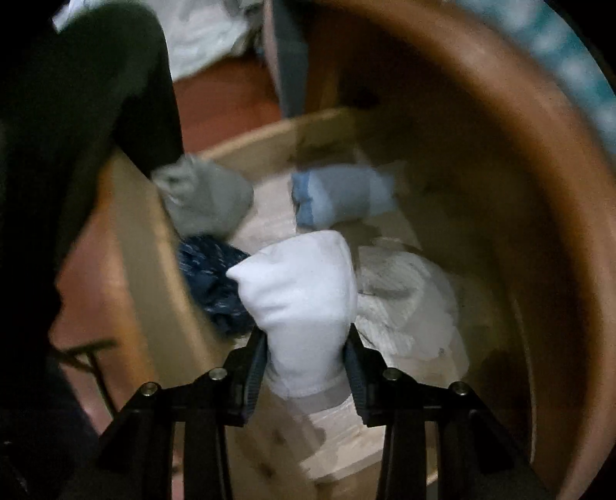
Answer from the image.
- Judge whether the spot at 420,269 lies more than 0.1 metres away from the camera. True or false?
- True
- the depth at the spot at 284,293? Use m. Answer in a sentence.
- Relative to the camera, the spot at 284,293 sits at a depth of 0.101 metres.
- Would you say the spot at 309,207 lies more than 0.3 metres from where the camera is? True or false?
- False
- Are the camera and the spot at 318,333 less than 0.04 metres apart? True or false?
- False
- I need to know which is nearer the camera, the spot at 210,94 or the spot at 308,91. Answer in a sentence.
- The nearer to the camera, of the spot at 210,94 and the spot at 308,91, is the spot at 308,91.
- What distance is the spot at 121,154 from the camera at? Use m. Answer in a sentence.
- The distance between the lens and the spot at 121,154 is 0.131 metres.
